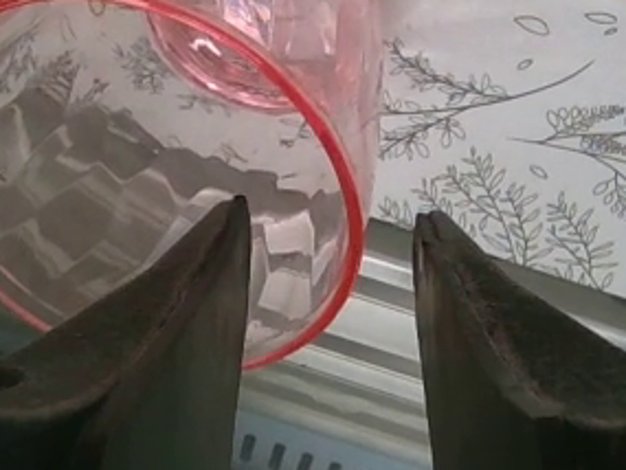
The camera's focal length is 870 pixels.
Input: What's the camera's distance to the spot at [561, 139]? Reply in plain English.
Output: The depth is 22.7 cm.
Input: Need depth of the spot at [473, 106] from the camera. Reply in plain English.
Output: It's roughly 22.7 cm from the lens.
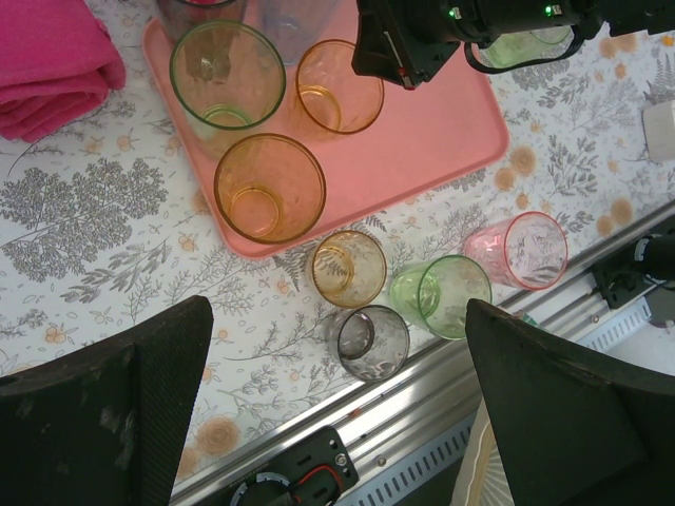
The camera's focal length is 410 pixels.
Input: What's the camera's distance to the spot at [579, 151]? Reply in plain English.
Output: The depth is 57.5 cm.
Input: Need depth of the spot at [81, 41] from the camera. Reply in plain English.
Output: It's roughly 34.7 cm from the lens.
